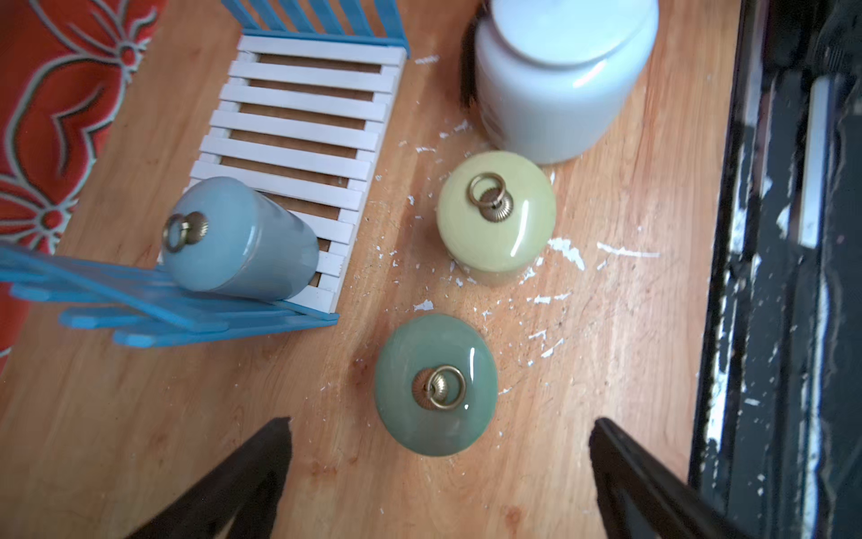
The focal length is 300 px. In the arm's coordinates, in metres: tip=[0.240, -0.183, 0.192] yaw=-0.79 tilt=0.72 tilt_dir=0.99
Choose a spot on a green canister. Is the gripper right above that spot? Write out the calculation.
Green canister: at (435, 371)
Where the gripper would land: (462, 387)
Error right in the picture ~ -0.016 m
Error up in the picture ~ 0.008 m
Picture right, in the arm's axes = (cos(yaw), sin(yaw)) = (cos(-0.79), sin(-0.79)) = (0.704, -0.710)
Picture up, in the arm's axes = (-sin(yaw), cos(yaw)) = (0.710, 0.704)
Move = error right * picture right + error up * picture up = -0.016 * (0.704, -0.710) + 0.008 * (0.710, 0.704) = (-0.006, 0.017) m
Goal = tip + move = (0.240, -0.183) + (-0.006, 0.017) = (0.234, -0.166) m
Length of the move = sqrt((-0.006)**2 + 0.017**2) = 0.018 m
Lined up (within 0.02 m)? 0.018 < 0.02, so yes
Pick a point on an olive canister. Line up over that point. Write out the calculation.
Olive canister: at (498, 203)
Where the gripper would land: (462, 387)
Error right in the picture ~ 0.026 m
Error up in the picture ~ 0.104 m
Picture right, in the arm's axes = (cos(yaw), sin(yaw)) = (cos(-0.79), sin(-0.79)) = (0.704, -0.710)
Picture up, in the arm's axes = (-sin(yaw), cos(yaw)) = (0.710, 0.704)
Move = error right * picture right + error up * picture up = 0.026 * (0.704, -0.710) + 0.104 * (0.710, 0.704) = (0.092, 0.055) m
Goal = tip + move = (0.240, -0.183) + (0.092, 0.055) = (0.332, -0.128) m
Length of the move = sqrt(0.092**2 + 0.055**2) = 0.107 m
Lined up before moving (within 0.02 m)? 0.107 >= 0.02, so no
